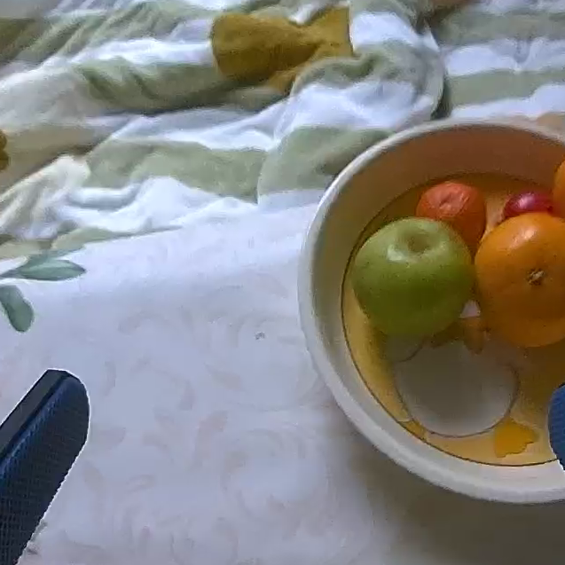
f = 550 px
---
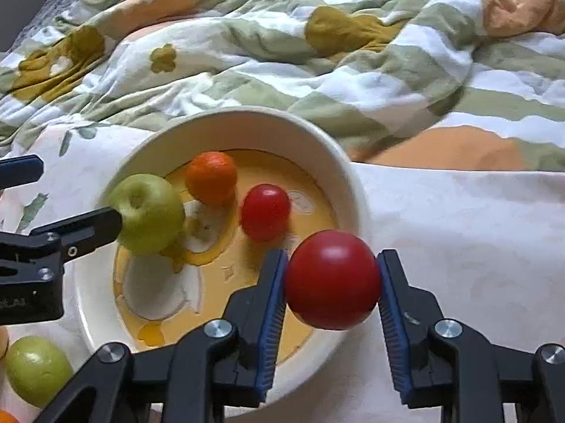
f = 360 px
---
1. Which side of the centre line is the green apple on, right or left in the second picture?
left
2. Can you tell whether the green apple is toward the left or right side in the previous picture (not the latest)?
right
